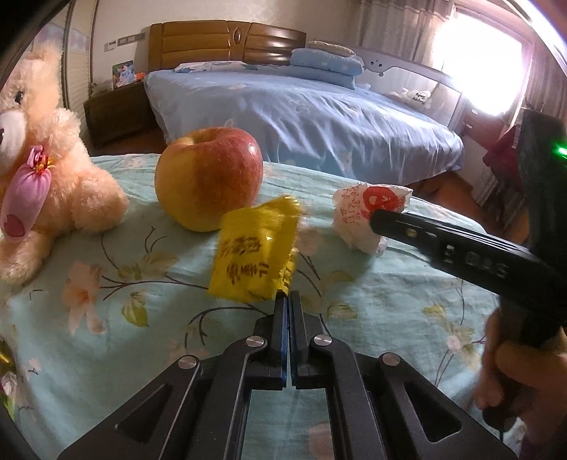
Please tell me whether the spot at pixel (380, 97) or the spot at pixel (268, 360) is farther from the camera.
The spot at pixel (380, 97).
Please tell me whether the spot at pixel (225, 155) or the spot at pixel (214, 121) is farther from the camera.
The spot at pixel (214, 121).
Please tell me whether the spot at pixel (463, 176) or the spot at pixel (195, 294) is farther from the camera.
The spot at pixel (463, 176).
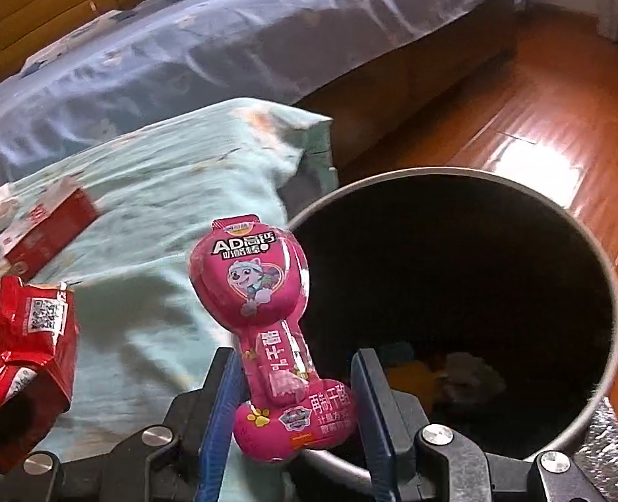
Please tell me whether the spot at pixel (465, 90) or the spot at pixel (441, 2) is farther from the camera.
The spot at pixel (465, 90).
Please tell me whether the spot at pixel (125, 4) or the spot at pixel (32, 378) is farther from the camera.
The spot at pixel (125, 4).
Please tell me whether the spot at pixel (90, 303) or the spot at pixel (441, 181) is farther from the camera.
The spot at pixel (441, 181).
